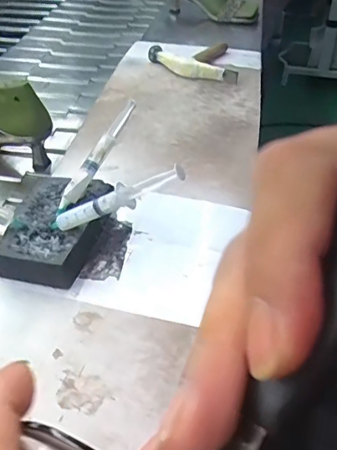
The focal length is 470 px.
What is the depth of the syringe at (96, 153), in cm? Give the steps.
Opposite edges: (134, 101), (59, 213)
Actual size ≈ 14.2 cm
Size in pixels = √((134 − 59)² + (213 − 101)²) = 135 px
Depth = focal length × actual size / size in pixels = 470 × 14.2 / 135 = 49.4 cm
